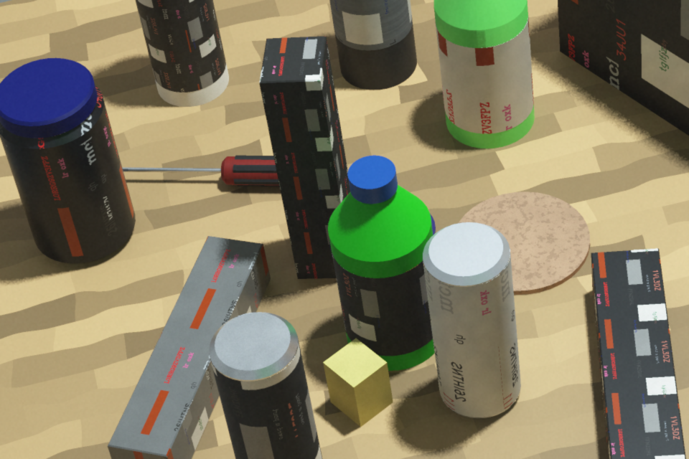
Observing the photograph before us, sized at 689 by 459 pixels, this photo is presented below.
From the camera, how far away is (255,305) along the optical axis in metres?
1.326

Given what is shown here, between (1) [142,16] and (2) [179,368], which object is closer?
(2) [179,368]

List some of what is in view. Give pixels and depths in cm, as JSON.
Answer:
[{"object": "block", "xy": [358, 382], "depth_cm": 122.3}, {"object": "box", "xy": [305, 145], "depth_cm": 125.4}]

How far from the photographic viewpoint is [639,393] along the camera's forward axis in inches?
47.01

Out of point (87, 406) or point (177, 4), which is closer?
point (87, 406)

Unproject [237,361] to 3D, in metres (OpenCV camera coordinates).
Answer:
(-0.062, 0.077, 1.122)

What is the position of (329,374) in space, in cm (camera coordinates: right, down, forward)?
(-0.9, 9.4, 124.1)

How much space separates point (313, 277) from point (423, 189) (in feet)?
0.369

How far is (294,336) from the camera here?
3.721 feet

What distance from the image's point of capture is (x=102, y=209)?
4.428ft

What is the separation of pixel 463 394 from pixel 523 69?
27.5cm

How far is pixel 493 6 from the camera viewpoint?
133.5cm

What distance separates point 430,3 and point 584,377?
1.344 feet

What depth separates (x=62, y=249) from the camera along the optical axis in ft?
4.486

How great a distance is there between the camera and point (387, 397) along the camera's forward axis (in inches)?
49.34

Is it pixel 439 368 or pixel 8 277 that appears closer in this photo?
pixel 439 368

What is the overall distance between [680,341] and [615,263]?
6.6 centimetres

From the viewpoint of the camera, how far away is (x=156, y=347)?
1.268m
